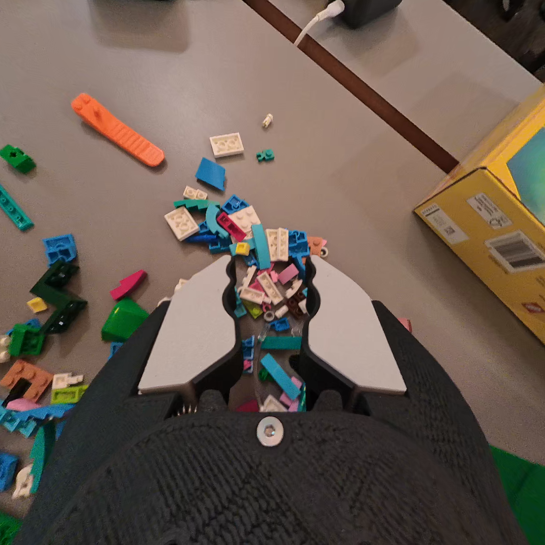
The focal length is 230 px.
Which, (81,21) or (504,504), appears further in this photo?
(81,21)

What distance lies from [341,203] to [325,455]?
0.181 meters

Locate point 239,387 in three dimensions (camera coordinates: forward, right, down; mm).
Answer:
(157, -22, 79)

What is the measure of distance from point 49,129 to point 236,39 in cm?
17.4

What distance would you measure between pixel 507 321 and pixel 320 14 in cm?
31.8

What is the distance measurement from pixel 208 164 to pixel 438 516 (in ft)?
0.656

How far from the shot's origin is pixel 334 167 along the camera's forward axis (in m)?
0.198

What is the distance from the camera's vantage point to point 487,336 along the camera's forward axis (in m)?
0.188

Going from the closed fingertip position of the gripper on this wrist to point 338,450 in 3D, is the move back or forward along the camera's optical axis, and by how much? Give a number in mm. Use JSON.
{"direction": "back", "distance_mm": 98}

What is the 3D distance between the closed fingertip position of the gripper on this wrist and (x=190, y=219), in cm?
6.9

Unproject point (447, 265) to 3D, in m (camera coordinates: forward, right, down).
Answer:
(0.195, 0.149, -0.006)

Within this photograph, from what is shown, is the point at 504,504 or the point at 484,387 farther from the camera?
the point at 484,387

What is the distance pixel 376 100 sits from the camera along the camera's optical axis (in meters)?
0.217

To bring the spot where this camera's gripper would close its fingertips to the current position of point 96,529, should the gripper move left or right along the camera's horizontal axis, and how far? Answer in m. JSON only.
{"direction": "left", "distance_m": 0.029}

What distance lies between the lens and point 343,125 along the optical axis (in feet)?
0.679

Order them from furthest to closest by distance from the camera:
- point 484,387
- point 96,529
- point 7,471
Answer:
point 484,387 > point 7,471 > point 96,529

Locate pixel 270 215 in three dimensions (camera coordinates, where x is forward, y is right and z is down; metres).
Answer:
(0.183, -0.002, -0.045)

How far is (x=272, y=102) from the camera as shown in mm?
201

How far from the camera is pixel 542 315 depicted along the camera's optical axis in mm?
176

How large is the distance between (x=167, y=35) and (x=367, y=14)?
18.6 cm

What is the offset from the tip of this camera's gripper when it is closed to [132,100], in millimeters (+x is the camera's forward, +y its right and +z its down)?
(40, -113, -131)

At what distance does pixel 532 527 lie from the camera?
0.106 meters

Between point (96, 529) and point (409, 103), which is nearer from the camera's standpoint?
point (96, 529)

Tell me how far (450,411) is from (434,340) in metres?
0.151

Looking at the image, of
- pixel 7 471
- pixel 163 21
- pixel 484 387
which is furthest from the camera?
pixel 163 21

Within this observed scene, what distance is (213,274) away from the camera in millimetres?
109

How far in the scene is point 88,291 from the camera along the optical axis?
15.6cm
